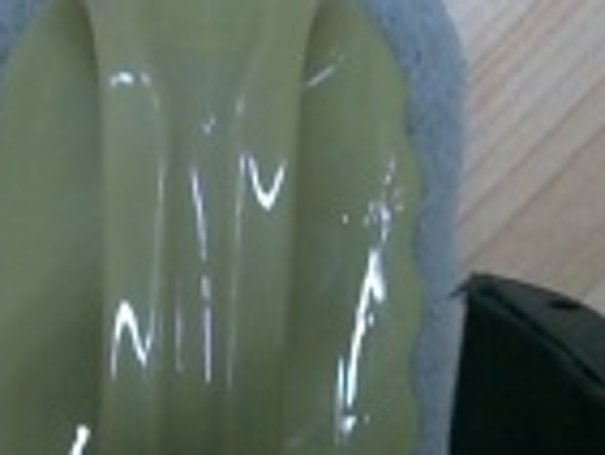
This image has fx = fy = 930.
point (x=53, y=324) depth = 0.112 meters
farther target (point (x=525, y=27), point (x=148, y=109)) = Point (x=525, y=27)
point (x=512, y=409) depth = 0.096 meters
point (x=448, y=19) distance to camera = 0.160 meters
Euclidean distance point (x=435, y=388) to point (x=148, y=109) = 0.046 meters
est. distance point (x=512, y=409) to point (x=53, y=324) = 0.054 meters
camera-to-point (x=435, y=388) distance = 0.109 meters
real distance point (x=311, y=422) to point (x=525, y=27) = 0.084 meters
